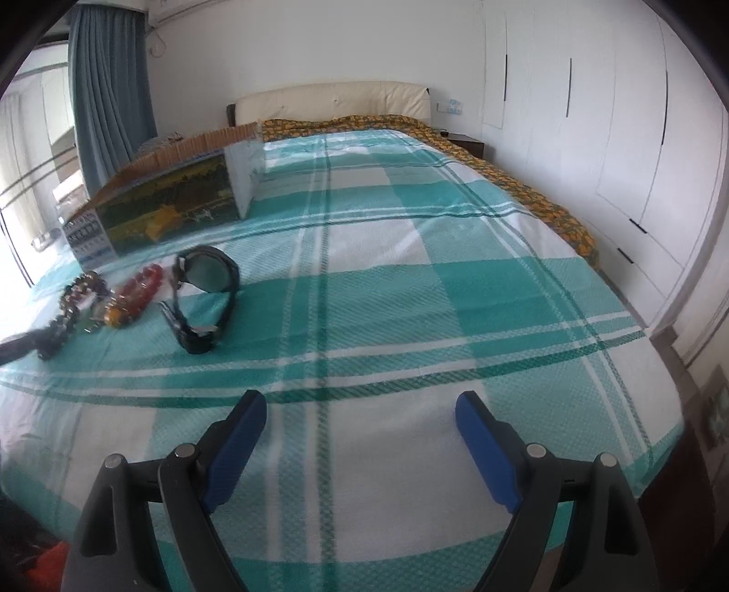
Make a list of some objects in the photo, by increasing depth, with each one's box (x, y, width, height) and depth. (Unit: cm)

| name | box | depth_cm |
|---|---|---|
| red bead bracelet | [104, 264, 59, 64] | 17.0 |
| cardboard box | [63, 125, 201, 145] | 22.7 |
| cream headboard | [228, 82, 203, 43] | 176.3 |
| dark nightstand | [444, 133, 41, 26] | 204.4 |

